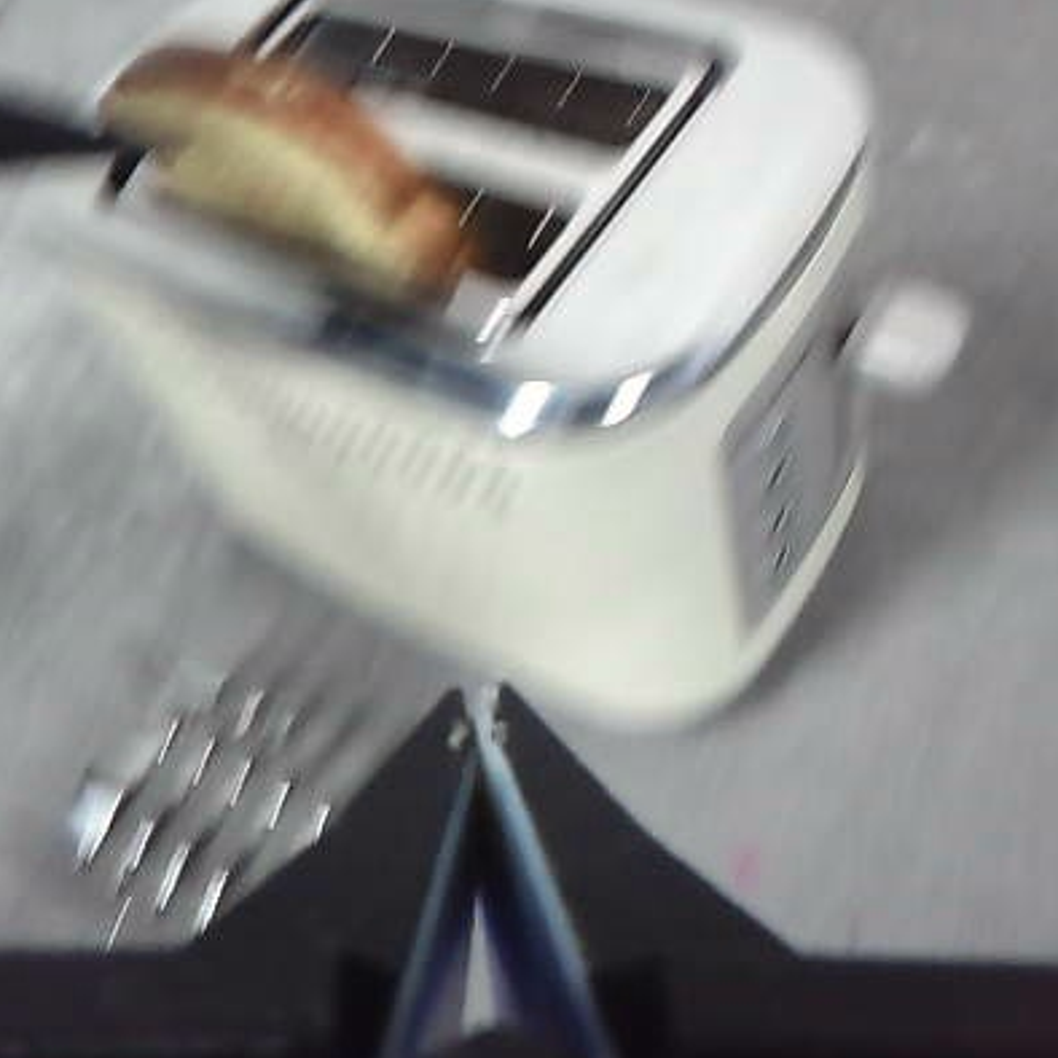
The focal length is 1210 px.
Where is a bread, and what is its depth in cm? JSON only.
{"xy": [264, 146], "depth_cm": 31.4}
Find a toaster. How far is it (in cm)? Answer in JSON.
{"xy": [581, 473], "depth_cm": 29.9}
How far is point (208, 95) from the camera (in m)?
0.31
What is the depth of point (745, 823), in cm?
40.1
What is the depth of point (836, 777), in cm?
40.2
